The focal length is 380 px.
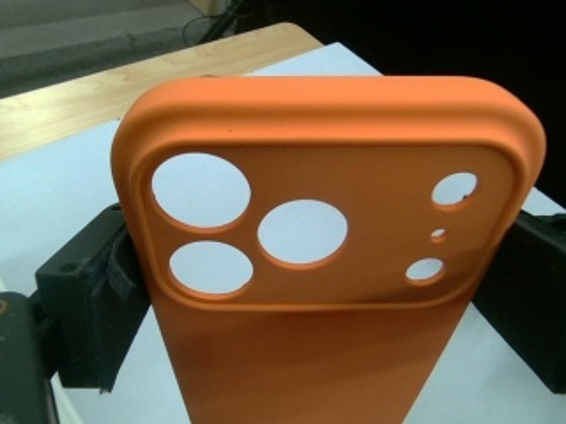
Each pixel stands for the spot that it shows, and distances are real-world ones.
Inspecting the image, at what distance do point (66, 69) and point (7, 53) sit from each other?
212 millimetres

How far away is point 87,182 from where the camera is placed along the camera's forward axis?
0.34m

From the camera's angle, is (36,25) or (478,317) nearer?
(478,317)

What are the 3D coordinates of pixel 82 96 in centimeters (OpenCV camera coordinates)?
(-23.4, -13.5, 43.3)

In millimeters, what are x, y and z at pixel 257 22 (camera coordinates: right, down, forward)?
(-105, -772, 1544)

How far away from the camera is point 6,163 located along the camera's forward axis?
0.33 metres

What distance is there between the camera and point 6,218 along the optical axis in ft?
0.99

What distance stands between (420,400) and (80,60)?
1.62m

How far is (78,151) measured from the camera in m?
0.36

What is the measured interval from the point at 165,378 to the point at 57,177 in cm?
20.6

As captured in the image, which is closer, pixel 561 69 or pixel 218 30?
pixel 561 69

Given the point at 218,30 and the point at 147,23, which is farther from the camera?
the point at 147,23

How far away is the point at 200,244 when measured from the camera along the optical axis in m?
0.34

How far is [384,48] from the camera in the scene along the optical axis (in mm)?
1236

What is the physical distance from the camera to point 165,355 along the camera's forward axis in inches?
10.89

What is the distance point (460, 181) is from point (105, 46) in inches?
60.87

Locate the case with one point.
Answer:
(324, 265)

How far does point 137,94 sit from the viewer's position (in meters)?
0.46
